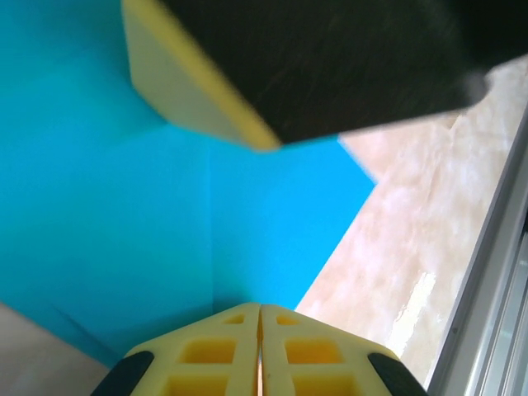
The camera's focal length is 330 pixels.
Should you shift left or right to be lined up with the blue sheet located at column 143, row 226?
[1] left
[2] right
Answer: 1
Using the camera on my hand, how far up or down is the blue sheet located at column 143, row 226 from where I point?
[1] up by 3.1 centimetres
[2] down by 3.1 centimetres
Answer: 1
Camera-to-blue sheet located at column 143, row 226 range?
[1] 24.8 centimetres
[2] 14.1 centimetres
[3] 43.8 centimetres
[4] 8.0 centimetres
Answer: 4
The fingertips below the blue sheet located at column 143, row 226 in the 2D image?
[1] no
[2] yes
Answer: 2
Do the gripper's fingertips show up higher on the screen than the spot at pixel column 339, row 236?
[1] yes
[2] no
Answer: 2
